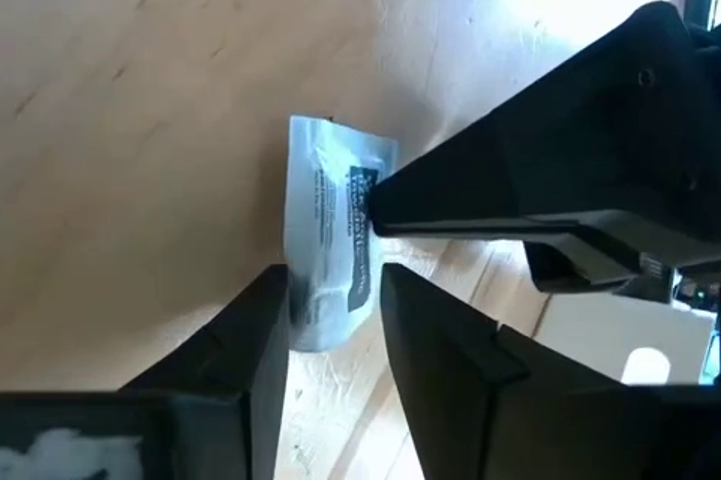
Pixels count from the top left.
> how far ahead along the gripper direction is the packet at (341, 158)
1.3 centimetres in the pointing direction.
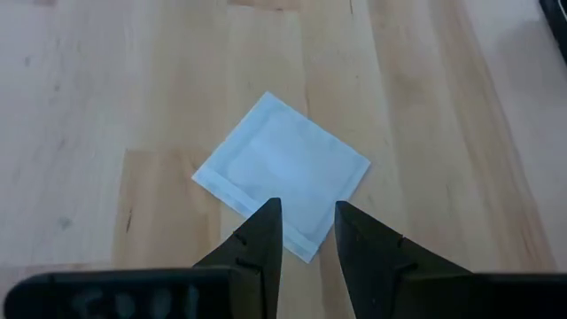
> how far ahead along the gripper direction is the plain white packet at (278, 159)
3.6 centimetres in the pointing direction.
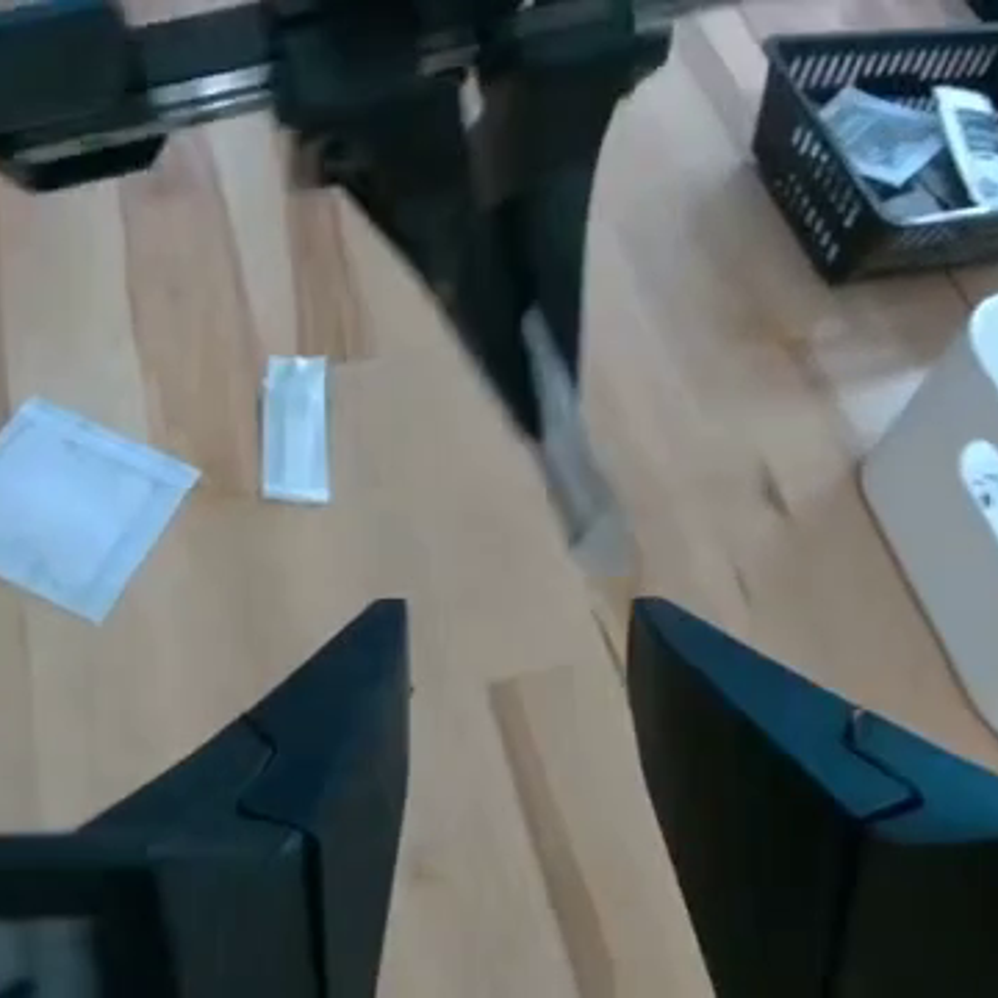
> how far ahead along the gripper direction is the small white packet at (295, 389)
22.1 centimetres in the pointing direction.
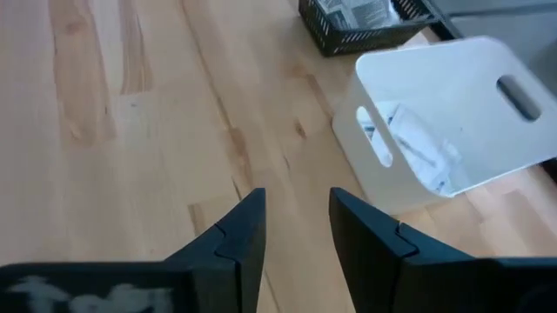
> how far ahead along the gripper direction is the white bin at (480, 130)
22.2 centimetres in the pointing direction.
